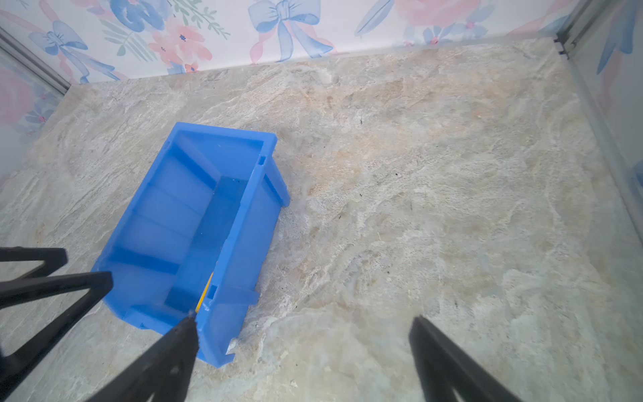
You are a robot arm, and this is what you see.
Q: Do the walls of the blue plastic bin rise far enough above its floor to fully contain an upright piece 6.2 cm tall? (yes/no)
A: yes
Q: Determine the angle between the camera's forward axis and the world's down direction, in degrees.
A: 25
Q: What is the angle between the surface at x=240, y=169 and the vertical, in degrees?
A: 1
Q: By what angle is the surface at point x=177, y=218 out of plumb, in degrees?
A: 3
